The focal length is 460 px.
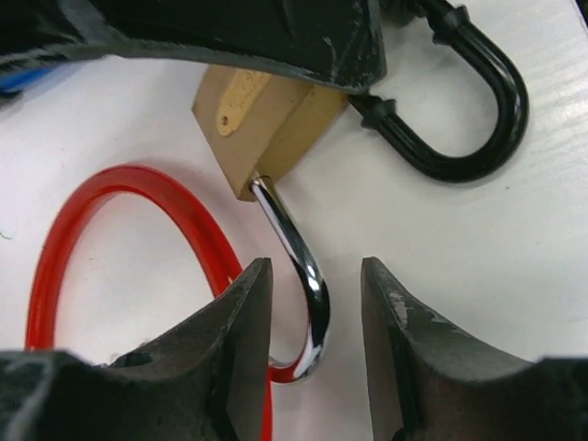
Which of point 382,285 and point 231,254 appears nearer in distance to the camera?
point 382,285

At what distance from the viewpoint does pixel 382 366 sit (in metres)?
0.100

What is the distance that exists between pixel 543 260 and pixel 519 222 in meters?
0.012

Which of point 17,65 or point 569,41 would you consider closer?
point 17,65

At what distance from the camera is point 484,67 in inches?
4.98

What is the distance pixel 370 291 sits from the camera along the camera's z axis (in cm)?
11.9

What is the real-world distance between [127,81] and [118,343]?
126 millimetres

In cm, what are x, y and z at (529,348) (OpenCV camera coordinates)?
(6.8, 3.7, 12.9)

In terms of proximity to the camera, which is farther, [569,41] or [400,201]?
[400,201]

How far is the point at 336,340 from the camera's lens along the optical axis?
16.4cm

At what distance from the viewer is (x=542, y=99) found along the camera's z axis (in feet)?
0.410

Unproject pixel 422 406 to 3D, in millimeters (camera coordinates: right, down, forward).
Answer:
(17, 25, 62)

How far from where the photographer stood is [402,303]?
0.102m

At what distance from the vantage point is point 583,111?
120 mm

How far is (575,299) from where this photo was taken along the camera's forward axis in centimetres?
12.2

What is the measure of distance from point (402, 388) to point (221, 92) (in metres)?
0.124

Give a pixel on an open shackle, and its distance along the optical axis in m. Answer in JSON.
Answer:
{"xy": [479, 111], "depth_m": 0.135}

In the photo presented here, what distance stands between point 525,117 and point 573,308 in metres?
0.054
